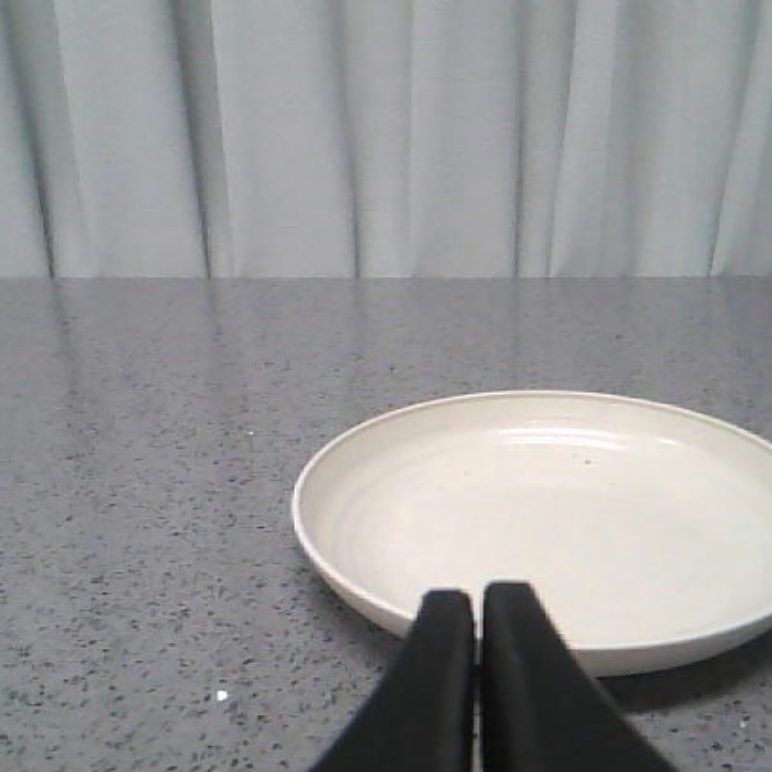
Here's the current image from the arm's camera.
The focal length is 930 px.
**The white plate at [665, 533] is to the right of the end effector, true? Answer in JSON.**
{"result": true}

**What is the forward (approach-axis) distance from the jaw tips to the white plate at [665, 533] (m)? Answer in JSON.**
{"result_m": 0.217}

